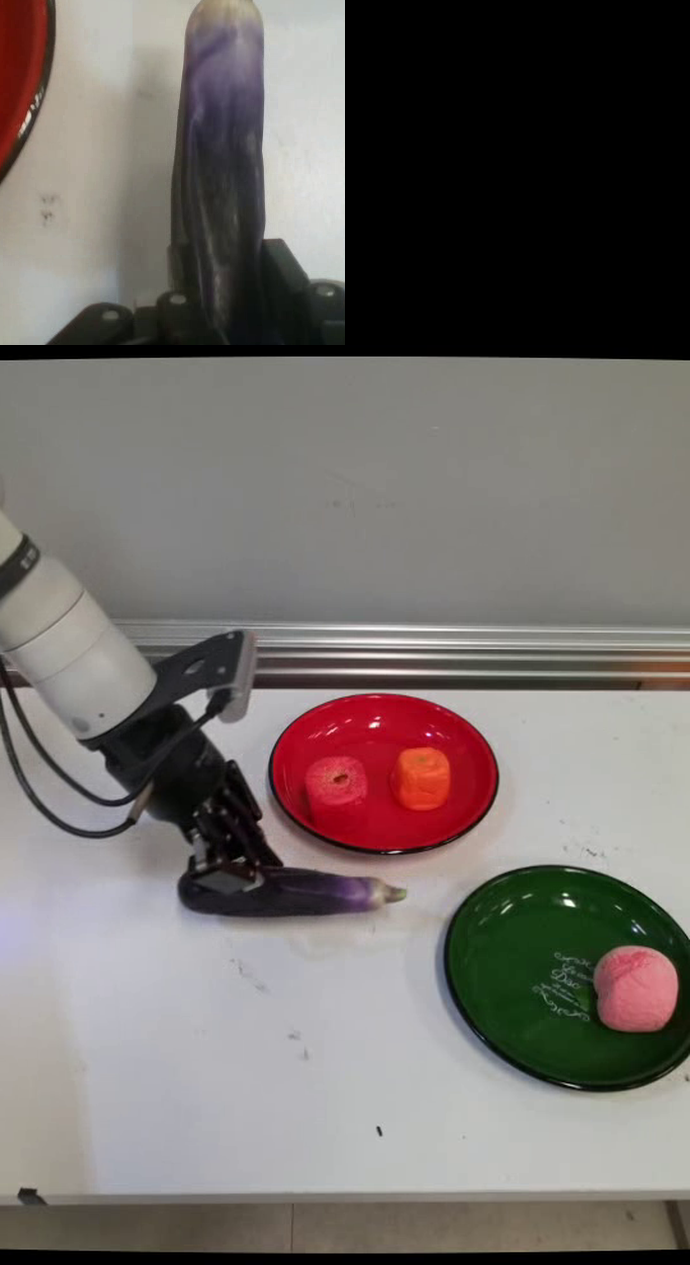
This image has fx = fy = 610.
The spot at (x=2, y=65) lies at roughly 25.9 cm from the camera.
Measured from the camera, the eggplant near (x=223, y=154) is 18.3 cm away.
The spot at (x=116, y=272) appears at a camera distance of 25.7 cm.
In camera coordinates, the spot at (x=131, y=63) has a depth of 28.2 cm.
